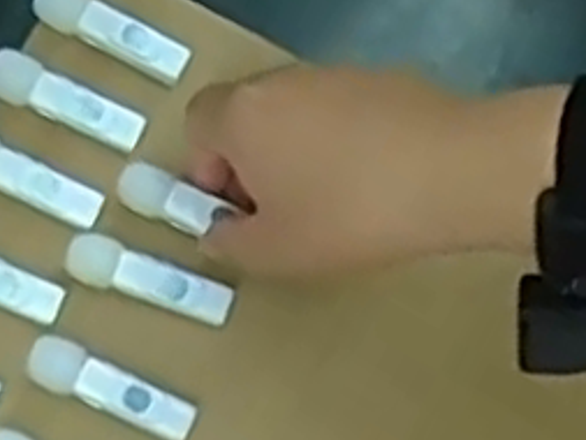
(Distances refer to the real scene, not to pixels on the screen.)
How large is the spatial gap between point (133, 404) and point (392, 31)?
0.706 ft

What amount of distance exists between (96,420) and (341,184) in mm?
140

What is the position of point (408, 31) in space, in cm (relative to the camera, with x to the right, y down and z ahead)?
(5.1, -8.4, 65.2)

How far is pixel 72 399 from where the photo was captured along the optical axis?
1.773 ft

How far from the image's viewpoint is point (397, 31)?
652mm

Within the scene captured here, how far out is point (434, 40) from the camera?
654mm

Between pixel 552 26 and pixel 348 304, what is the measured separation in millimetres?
188

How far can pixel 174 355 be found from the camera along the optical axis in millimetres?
551

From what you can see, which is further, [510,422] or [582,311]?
[510,422]

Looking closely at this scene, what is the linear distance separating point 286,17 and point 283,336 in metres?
0.169

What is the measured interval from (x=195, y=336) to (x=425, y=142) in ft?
0.457

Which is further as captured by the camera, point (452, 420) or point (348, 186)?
point (452, 420)

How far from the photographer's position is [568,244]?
0.443m

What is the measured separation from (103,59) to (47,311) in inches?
4.09

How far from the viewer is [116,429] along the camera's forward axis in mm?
542

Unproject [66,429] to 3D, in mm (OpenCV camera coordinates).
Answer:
(-84, 78, 538)

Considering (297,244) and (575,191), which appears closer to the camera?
(575,191)

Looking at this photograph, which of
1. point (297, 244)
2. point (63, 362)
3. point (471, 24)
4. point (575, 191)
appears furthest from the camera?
point (471, 24)

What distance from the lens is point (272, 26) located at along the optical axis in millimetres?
651

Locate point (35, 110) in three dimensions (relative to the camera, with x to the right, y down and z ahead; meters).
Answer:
(-0.100, -0.043, 0.562)

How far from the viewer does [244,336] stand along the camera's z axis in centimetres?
55.2

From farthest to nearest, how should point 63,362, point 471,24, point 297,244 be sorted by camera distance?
point 471,24 > point 63,362 > point 297,244

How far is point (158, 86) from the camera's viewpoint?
578mm
